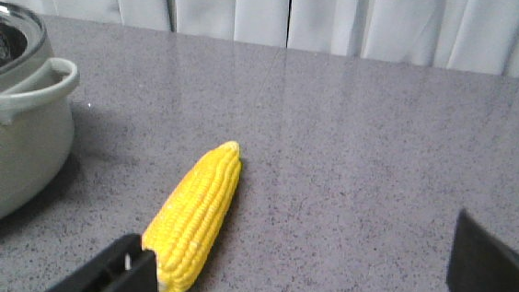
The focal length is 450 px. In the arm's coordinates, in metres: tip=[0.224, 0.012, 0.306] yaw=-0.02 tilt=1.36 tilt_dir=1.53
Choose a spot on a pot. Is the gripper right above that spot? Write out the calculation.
Pot: at (38, 80)
Spot straight below the gripper: below the image
Gap right in the image ≈ -0.196 m
Gap up in the image ≈ 0.239 m
Image right, in the arm's axes = (cos(yaw), sin(yaw)) = (cos(-0.02), sin(-0.02)) = (1.000, -0.020)
Image up, in the arm's axes = (-sin(yaw), cos(yaw)) = (0.020, 1.000)
Move = gap right × image right + gap up × image up = -0.196 × (1.000, -0.020) + 0.239 × (0.020, 1.000) = (-0.191, 0.243) m
Target = tip + move = (0.224, 0.012) + (-0.191, 0.243) = (0.033, 0.255) m
Length of the move = √((-0.191)² + 0.243²) = 0.309 m
Lined up (within 0.02 m)? 0.309 ≥ 0.02, so no
